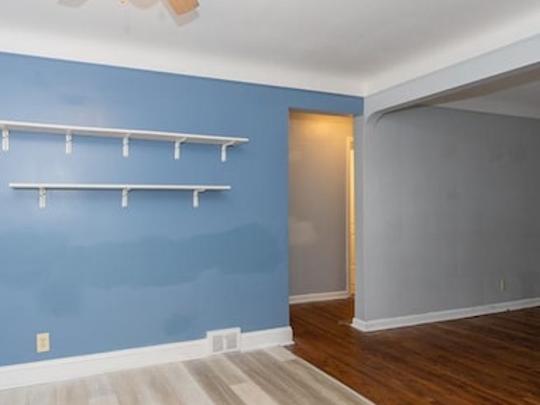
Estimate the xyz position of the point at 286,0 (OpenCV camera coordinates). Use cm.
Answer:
(9, -120, 254)

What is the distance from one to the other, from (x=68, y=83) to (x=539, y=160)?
5532 mm

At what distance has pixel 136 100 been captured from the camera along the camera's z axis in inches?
125

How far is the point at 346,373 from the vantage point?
309cm

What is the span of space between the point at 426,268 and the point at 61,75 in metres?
3.96

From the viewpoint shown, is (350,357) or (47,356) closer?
(47,356)

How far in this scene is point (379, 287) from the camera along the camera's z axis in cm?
428

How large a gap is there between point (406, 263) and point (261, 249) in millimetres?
1734

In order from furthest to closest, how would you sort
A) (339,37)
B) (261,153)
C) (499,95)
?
(499,95)
(261,153)
(339,37)

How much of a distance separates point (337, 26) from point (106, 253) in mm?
2318

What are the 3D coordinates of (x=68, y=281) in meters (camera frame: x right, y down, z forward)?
(-1.48, 0.58, 2.87)

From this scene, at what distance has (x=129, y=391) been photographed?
2648 mm

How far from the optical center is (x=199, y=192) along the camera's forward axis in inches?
133

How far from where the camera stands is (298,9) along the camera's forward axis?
2.65 meters

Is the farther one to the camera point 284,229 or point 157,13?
point 284,229

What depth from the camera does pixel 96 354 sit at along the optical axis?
2.93m

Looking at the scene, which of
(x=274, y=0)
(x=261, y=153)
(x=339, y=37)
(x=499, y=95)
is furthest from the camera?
(x=499, y=95)

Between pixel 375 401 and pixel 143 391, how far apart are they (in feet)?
5.02

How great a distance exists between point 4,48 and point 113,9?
0.89 metres

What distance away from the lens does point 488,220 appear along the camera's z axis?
5.06 meters

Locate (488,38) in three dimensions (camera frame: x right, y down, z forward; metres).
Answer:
(1.53, -1.15, 3.12)

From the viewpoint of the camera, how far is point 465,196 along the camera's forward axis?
4908 mm

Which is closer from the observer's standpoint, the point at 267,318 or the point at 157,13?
the point at 157,13
